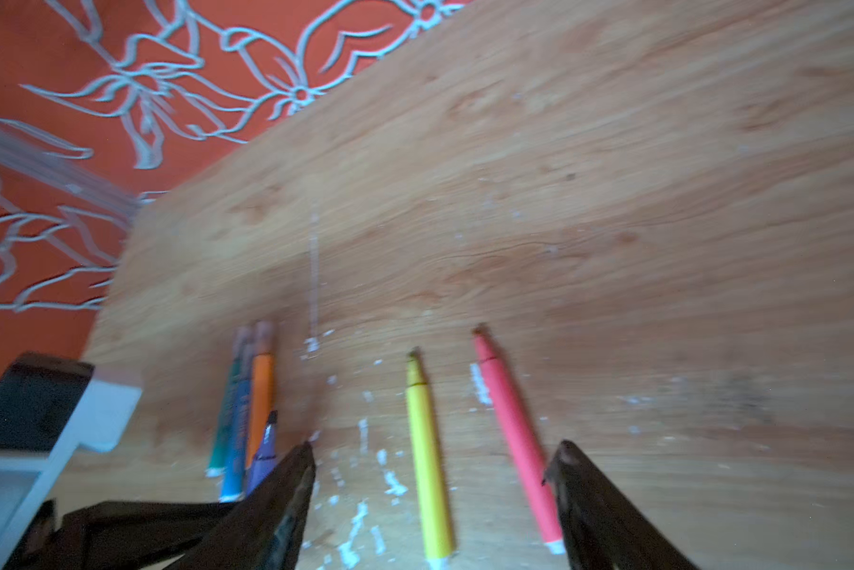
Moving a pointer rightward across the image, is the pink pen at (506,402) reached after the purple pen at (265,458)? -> yes
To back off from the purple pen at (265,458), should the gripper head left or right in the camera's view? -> right
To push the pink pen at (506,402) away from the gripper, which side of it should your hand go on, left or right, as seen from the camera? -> left
